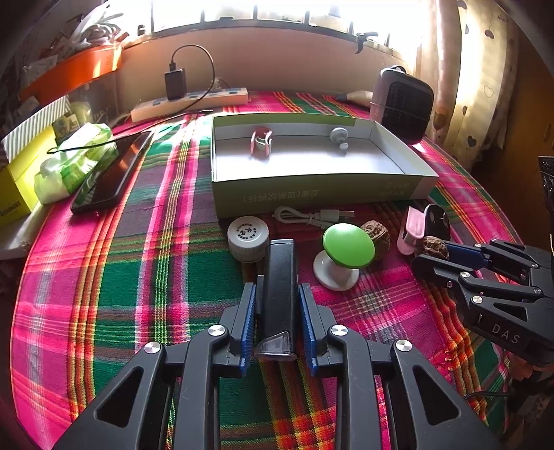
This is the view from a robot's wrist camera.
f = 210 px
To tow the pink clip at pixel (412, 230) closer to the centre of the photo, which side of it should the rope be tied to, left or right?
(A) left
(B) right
A
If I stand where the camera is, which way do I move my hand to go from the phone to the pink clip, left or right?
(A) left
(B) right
B
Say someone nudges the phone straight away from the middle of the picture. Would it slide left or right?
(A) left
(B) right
A
